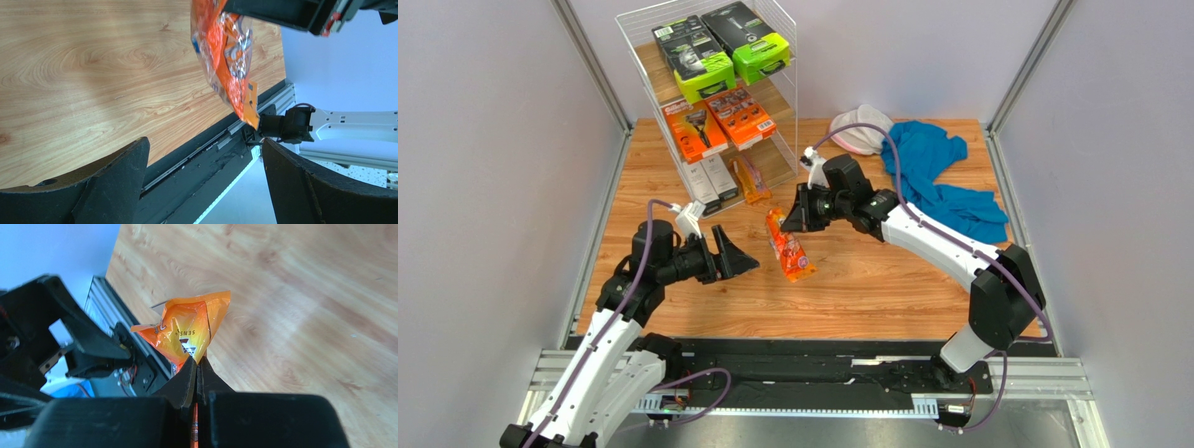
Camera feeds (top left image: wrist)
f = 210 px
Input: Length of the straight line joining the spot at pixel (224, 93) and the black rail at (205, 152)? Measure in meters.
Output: ~0.265 m.
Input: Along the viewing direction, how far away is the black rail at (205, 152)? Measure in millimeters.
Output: ~441 mm.
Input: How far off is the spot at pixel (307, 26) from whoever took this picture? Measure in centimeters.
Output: ~17.5 cm.
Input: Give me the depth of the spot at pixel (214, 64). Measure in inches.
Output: ~7.3 in.
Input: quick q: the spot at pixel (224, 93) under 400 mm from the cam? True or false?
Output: True.
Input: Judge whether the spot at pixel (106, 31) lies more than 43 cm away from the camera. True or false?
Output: False.
